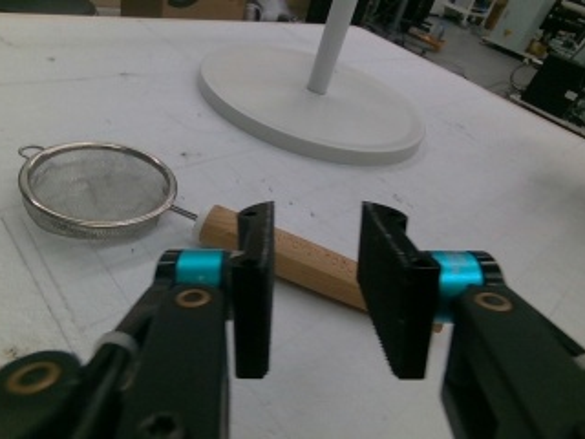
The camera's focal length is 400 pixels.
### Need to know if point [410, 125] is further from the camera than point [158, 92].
Yes.

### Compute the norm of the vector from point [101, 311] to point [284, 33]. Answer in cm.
47.2 cm.

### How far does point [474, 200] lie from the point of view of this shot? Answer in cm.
30.9 cm.

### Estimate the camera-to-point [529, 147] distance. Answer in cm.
43.9 cm.

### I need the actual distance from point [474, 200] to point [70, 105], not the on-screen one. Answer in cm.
30.0 cm.

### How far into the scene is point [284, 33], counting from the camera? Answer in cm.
52.6 cm.

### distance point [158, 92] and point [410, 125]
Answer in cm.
21.9 cm.

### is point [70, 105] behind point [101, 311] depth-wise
Yes.

